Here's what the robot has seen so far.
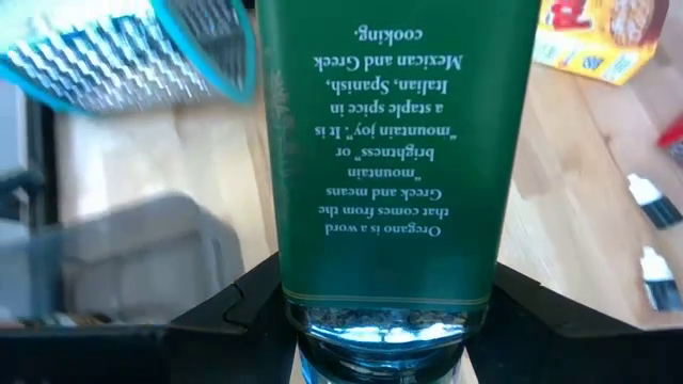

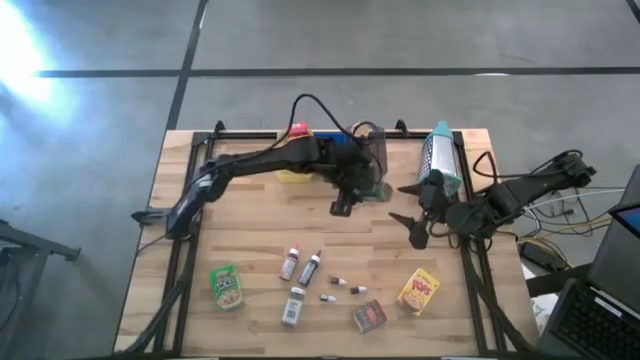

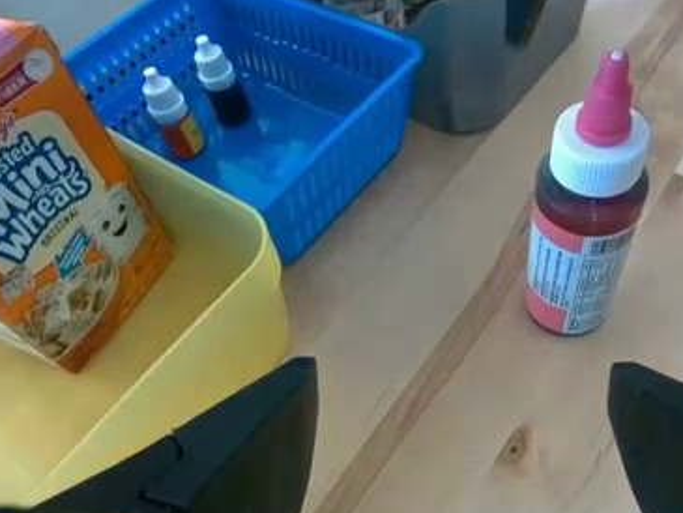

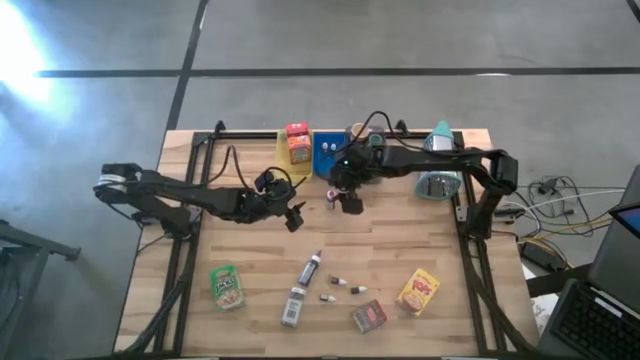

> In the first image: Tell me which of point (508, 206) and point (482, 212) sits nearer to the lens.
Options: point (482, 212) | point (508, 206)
point (482, 212)
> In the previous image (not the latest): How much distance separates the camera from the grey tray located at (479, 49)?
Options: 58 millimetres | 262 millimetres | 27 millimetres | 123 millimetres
262 millimetres
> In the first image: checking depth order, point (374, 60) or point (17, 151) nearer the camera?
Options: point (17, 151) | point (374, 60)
point (374, 60)
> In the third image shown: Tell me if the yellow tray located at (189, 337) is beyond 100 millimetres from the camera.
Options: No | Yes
Yes
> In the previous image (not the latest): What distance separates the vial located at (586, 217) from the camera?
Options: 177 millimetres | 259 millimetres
177 millimetres
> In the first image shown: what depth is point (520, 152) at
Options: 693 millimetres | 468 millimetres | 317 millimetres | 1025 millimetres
317 millimetres
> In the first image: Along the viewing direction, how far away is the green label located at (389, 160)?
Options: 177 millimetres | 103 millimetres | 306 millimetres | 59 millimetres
59 millimetres
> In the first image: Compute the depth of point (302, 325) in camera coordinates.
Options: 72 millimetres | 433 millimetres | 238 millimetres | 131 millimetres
72 millimetres
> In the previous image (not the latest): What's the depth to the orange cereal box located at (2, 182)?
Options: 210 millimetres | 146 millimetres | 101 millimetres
210 millimetres
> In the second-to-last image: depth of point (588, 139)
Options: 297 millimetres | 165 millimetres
165 millimetres
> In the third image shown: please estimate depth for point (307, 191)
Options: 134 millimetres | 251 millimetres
251 millimetres
